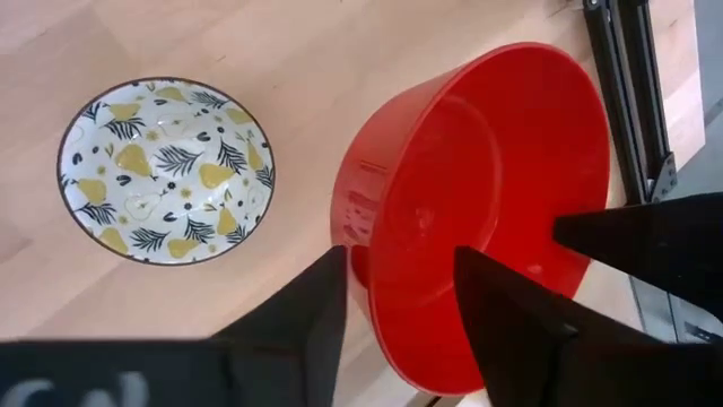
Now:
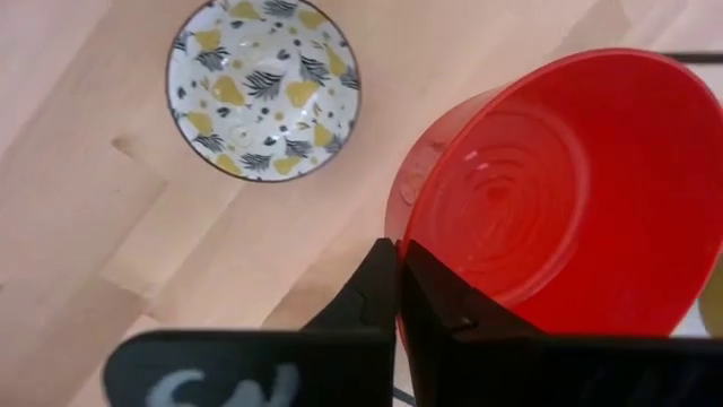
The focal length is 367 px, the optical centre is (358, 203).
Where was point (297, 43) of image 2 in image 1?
[221, 130]
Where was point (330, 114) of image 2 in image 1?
[239, 203]
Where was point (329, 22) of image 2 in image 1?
[255, 123]
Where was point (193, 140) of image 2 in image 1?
[78, 210]
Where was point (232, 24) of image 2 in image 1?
[155, 101]
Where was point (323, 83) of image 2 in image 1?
[239, 171]
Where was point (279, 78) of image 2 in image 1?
[195, 157]
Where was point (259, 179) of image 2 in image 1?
[146, 260]
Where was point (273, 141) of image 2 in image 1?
[174, 218]
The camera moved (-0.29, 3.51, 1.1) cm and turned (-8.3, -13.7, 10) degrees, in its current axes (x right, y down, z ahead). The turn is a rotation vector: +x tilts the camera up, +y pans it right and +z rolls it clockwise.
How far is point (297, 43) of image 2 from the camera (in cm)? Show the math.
Same point in image 1: (221, 130)
Lens distortion: small
With the camera's turn undone = (221, 130) rotated by (8.3, 13.7, -10) degrees = (297, 96)
Disparity in y = 96 - 43 = 53 px
Pixels from centre = 96 - 203 = -107 px
Depth = (focal length × move down - pixels from centre × move ahead) / disparity = (367 × 3.51 - (-107) × 1.1) / 53 = (1288.17 - (-117.7)) / 53 = 1405.87 / 53 = 26.5 cm
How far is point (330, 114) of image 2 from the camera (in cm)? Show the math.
Same point in image 1: (239, 203)
Lens distortion: small
With the camera's turn undone = (239, 203) rotated by (8.3, 13.7, -10) degrees = (327, 163)
Disparity in y = 163 - 114 = 49 px
Pixels from centre = 163 - 203 = -40 px
Depth = (focal length × move down - pixels from centre × move ahead) / disparity = (367 × 3.51 - (-40) × 1.1) / 49 = (1288.17 - (-44)) / 49 = 1332.17 / 49 = 27.2 cm
